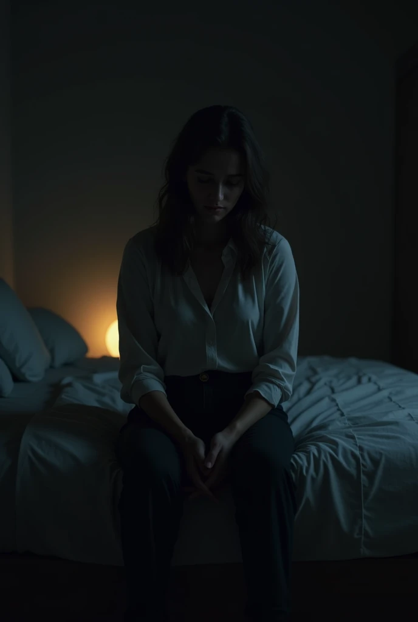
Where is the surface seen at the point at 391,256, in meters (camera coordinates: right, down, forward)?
(1.06, -0.32, 3.43)

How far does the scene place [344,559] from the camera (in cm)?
124

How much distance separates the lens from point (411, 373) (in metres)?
2.19

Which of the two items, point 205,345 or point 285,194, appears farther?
point 285,194

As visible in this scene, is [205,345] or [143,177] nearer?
[205,345]

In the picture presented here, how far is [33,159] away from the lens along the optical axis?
10.8 feet

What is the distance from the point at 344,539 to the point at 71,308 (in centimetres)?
247

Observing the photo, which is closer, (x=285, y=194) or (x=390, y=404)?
(x=390, y=404)

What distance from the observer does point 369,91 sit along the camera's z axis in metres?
3.35

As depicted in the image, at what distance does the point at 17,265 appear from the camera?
336 centimetres

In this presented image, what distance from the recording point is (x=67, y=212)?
334 cm

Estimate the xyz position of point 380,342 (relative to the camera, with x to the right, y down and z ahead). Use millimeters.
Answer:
(1017, 189, 3484)

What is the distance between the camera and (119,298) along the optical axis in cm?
147

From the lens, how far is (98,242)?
11.0 ft

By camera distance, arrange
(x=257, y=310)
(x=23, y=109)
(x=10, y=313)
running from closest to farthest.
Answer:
(x=257, y=310), (x=10, y=313), (x=23, y=109)

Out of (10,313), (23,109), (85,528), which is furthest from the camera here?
(23,109)

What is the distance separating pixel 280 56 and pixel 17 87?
4.87 feet

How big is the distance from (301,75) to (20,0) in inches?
63.1

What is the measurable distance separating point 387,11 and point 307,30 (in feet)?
1.54

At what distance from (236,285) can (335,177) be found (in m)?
2.16

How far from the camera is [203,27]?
3.29 metres

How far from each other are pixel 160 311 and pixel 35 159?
7.28ft

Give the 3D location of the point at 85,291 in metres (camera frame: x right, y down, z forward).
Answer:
(-0.71, -0.11, 3.39)
